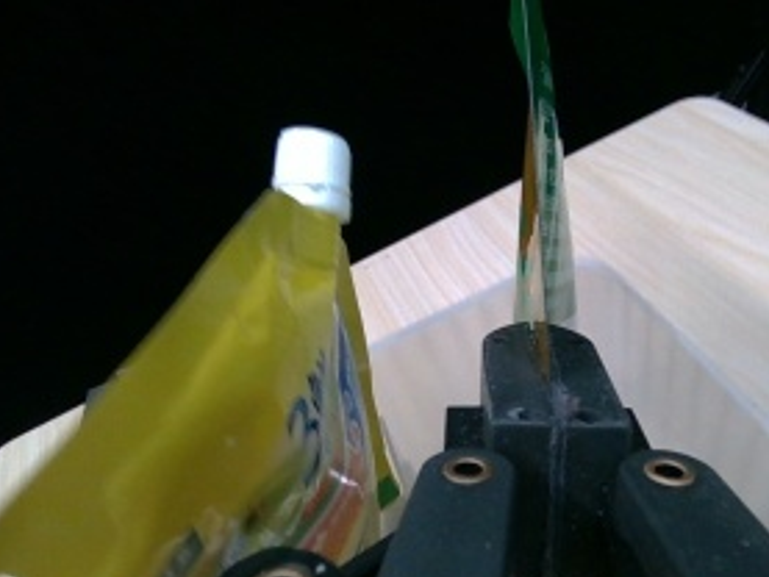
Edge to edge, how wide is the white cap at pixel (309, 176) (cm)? The white cap at pixel (309, 176): about 2.0 centimetres.
